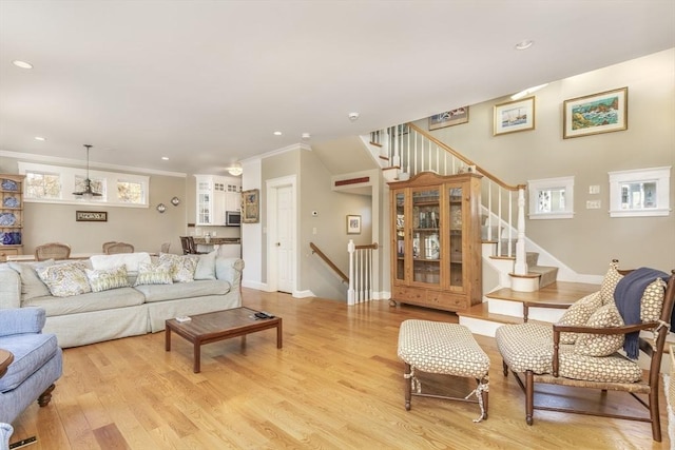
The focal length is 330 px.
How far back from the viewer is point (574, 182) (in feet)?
14.8

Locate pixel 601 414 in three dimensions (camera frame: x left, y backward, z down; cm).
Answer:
(-161, -199, 115)

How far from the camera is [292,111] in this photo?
4.06 m

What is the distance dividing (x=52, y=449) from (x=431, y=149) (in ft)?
16.8

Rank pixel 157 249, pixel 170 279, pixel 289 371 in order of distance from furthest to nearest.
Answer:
pixel 157 249 → pixel 170 279 → pixel 289 371

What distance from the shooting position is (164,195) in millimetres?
8109

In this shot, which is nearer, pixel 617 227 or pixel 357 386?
pixel 357 386

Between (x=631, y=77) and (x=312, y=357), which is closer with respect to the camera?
(x=312, y=357)

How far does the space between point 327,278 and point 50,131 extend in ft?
16.2

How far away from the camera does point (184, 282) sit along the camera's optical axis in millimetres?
4156

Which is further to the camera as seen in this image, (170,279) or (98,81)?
(170,279)

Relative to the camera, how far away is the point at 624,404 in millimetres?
2186

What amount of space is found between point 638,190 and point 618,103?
3.73ft

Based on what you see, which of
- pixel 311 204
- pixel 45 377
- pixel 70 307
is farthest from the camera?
pixel 311 204

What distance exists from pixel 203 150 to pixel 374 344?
4.72m

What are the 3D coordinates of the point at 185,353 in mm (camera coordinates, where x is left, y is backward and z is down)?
(1470, -3148, 1241)

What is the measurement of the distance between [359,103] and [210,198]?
586cm

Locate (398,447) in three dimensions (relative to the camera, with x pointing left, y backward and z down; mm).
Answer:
(-331, -1782, 1215)

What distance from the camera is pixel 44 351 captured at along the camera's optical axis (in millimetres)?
2031

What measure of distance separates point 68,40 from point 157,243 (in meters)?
6.27

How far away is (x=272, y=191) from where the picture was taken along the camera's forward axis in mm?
6348

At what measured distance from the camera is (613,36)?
2.46m

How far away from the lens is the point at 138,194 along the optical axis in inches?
306
